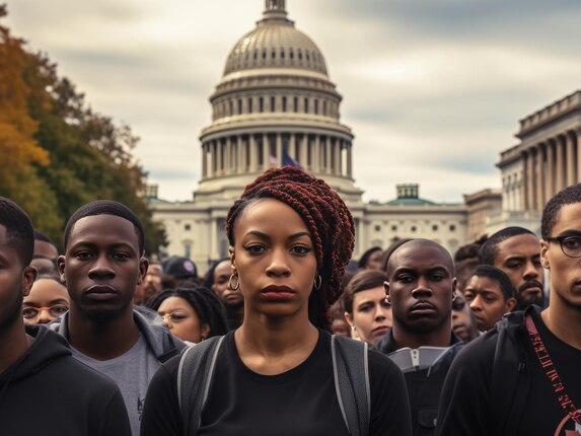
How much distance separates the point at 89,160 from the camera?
49116 mm

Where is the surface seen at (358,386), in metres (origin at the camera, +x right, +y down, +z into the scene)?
(0.25, 0.61, 4.22)

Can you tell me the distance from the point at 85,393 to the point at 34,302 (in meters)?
3.47

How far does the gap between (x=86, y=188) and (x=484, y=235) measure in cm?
3710

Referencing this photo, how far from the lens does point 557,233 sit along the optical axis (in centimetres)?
469

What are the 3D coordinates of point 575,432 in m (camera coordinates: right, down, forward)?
(1.05, 0.79, 4.26)

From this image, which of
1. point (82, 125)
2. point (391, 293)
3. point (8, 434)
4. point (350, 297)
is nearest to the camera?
point (8, 434)

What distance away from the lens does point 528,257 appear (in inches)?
367

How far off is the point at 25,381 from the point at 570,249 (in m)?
2.17

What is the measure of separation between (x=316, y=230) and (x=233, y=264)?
14.7 inches

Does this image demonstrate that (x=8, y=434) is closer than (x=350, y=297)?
Yes

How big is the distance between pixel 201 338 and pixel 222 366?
144 inches

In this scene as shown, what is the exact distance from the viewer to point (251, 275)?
444 cm

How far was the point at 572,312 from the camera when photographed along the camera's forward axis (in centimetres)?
456

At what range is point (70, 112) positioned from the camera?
176 ft

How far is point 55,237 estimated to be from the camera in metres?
41.6

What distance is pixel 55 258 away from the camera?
38.5ft

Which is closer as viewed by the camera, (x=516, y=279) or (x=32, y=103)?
(x=516, y=279)

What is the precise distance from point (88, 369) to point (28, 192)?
3439 centimetres

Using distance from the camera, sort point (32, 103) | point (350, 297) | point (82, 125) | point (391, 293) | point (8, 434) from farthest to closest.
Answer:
point (82, 125) → point (32, 103) → point (350, 297) → point (391, 293) → point (8, 434)

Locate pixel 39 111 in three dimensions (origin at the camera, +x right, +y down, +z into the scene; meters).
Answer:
(-9.78, -4.16, 45.05)

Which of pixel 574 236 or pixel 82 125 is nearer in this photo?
pixel 574 236

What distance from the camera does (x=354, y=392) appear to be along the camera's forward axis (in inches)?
166
